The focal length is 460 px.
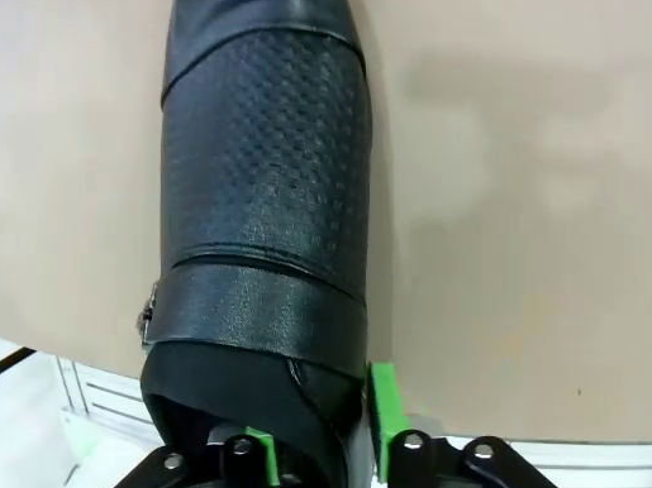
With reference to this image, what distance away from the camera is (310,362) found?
110 millimetres

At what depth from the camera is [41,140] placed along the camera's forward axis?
0.232 meters

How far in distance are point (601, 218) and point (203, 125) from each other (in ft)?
0.497

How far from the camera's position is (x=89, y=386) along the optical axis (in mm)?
488

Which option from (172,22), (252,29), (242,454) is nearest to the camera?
(242,454)

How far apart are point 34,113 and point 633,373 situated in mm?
347

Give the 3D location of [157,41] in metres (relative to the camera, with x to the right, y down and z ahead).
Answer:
(-0.079, -0.097, 0.194)

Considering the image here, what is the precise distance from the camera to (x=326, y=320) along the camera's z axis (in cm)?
11.7

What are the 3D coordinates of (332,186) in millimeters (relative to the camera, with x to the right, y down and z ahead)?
(2, -16, 128)

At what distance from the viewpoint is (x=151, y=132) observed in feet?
0.684

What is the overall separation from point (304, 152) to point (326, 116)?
1.7 centimetres

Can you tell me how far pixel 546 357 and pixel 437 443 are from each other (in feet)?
0.351

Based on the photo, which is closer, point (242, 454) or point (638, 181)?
point (242, 454)

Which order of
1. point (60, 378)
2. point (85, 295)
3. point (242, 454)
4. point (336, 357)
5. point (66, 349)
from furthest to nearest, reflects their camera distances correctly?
point (60, 378) > point (66, 349) > point (85, 295) > point (336, 357) > point (242, 454)

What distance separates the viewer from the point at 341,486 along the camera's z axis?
0.369 ft

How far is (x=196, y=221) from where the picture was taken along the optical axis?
12.3cm

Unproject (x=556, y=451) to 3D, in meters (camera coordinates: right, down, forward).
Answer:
(0.202, 0.179, 0.338)

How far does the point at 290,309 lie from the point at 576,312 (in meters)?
0.132

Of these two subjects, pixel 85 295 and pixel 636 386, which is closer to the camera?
pixel 636 386

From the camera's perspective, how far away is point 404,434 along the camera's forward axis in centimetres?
10.4

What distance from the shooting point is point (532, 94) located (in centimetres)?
15.7

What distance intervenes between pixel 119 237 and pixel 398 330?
0.153 m
